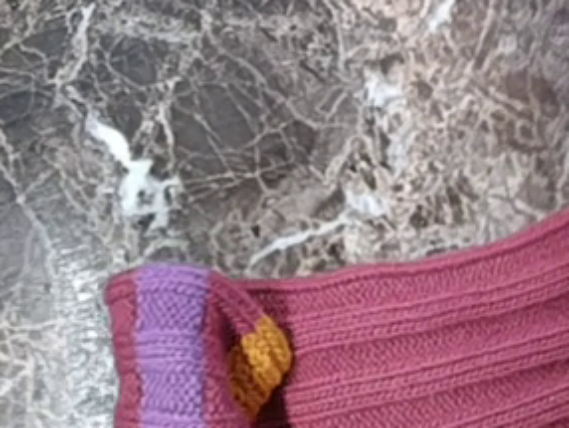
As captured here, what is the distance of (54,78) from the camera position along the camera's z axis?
0.151 meters

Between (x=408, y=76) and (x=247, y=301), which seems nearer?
(x=247, y=301)

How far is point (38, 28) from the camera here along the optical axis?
158mm

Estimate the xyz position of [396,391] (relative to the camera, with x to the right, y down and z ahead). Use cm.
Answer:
(1.9, 2.9, 10.8)

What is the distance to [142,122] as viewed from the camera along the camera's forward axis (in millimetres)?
143

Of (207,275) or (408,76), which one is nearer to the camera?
(207,275)

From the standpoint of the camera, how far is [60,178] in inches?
5.47

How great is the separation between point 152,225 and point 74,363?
3.1cm

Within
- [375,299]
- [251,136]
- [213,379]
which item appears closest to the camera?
[213,379]

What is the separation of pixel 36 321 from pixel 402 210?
2.90 inches

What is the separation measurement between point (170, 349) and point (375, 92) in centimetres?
7.1

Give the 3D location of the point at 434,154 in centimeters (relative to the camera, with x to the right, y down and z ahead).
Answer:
(2.9, -1.1, 13.1)

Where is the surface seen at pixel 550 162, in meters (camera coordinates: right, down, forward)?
(0.052, -0.010, 0.128)

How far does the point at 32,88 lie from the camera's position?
0.150 m

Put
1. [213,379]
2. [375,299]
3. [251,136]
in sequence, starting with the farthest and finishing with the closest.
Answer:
[251,136]
[375,299]
[213,379]

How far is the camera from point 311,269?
4.90 inches

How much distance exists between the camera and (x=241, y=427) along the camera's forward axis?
0.094m

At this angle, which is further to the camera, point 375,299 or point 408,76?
point 408,76

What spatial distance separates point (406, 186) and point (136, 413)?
0.218 feet

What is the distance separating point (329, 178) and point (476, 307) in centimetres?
3.8

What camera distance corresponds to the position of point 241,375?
0.100 meters

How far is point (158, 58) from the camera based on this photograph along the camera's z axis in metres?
0.149

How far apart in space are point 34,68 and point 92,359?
0.242 feet
